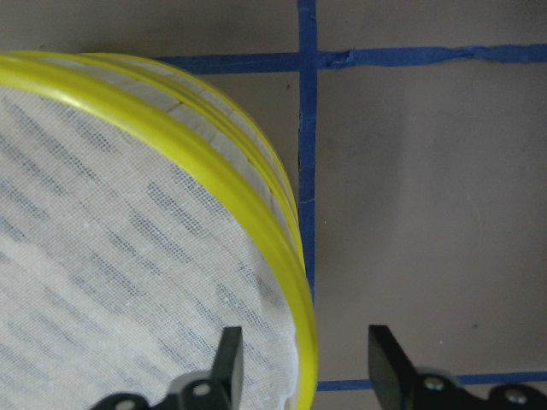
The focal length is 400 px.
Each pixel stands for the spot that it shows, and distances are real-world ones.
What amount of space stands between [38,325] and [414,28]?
0.240 metres

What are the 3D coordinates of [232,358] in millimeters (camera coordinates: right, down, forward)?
(-14, 50, 130)

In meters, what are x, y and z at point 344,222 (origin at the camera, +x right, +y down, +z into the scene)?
(0.045, 0.011, 0.257)

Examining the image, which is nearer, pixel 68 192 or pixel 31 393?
pixel 68 192

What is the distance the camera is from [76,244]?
164 millimetres

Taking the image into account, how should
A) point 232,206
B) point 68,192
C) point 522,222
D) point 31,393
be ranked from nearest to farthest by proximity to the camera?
point 232,206 < point 68,192 < point 31,393 < point 522,222

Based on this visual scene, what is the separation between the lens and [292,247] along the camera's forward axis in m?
0.138

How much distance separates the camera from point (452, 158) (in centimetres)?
24.3

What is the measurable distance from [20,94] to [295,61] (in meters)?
0.136

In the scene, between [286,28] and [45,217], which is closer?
[45,217]

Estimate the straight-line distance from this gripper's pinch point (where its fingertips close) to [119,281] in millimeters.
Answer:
83

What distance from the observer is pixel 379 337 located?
143mm

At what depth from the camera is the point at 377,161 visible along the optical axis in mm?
243

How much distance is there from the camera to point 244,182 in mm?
127

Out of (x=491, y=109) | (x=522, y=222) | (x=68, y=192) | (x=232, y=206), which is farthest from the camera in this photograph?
(x=522, y=222)

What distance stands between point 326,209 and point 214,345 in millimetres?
112

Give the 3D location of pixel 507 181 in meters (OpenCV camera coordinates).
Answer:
(0.145, -0.015, 0.249)

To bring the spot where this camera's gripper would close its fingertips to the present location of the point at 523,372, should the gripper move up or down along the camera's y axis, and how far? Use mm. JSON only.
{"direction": "down", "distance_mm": 73}

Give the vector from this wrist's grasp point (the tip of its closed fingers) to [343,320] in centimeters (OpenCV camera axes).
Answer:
(3.7, 2.5, 12.5)

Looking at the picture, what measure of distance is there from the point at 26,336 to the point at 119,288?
0.053 metres

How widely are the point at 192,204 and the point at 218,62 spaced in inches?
4.01

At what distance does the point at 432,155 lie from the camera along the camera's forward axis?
0.793 ft

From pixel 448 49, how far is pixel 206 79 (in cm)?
13.5

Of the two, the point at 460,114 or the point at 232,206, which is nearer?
the point at 232,206

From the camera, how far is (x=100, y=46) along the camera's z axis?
0.216 meters

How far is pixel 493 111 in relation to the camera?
0.232 m

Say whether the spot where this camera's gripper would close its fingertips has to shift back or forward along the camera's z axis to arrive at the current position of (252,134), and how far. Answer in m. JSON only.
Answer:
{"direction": "forward", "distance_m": 0.042}
